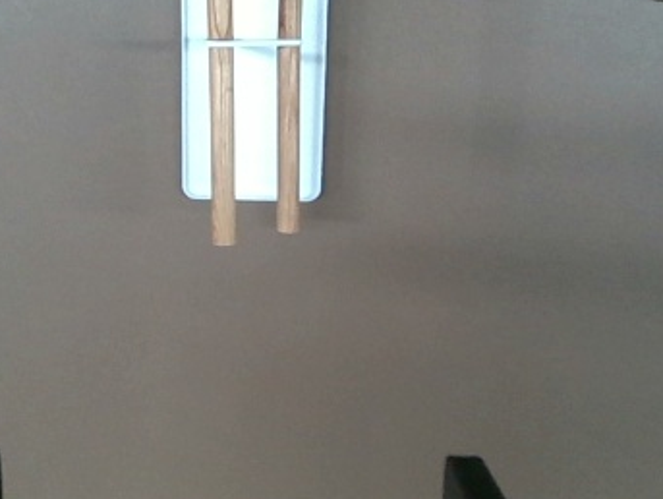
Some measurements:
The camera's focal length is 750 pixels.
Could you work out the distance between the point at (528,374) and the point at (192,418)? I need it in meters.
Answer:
The distance is about 0.282 meters.
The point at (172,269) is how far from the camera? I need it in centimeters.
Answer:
I'd estimate 59.1 centimeters.
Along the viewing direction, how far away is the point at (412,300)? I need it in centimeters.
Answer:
61.2 centimeters, roughly.
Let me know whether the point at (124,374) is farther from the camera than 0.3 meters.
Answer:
yes
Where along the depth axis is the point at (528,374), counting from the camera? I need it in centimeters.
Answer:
That's 63.8 centimeters.
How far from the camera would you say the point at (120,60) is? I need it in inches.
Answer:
21.3 inches or so.
